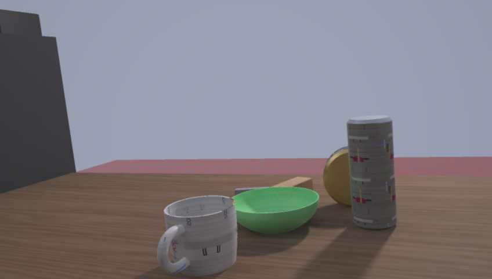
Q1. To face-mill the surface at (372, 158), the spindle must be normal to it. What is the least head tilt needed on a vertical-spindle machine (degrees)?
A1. 90

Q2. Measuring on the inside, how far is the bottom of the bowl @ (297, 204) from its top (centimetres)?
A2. 2.9

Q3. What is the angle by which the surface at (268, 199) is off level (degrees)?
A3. 60

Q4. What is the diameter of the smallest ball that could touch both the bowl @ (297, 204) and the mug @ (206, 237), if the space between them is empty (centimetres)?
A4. 3.0

